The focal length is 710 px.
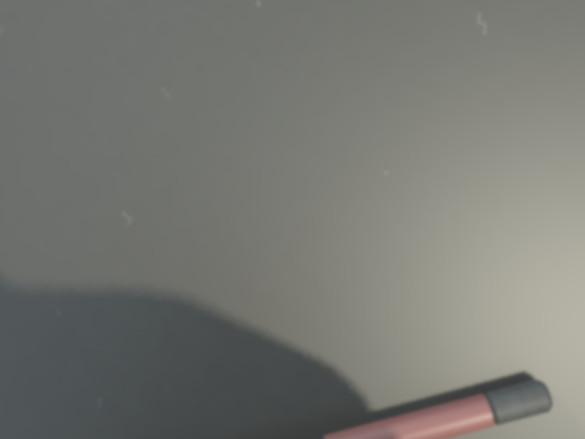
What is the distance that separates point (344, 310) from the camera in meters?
0.16

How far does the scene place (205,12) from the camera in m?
0.15

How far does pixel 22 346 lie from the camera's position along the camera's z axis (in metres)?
0.16

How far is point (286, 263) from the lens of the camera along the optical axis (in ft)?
0.51

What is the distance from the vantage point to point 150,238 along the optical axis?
6.09 inches

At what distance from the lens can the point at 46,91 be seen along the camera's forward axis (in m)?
0.15

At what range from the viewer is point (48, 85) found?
5.96 inches

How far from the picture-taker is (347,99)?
0.15 meters

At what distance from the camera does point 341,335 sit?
0.16 m
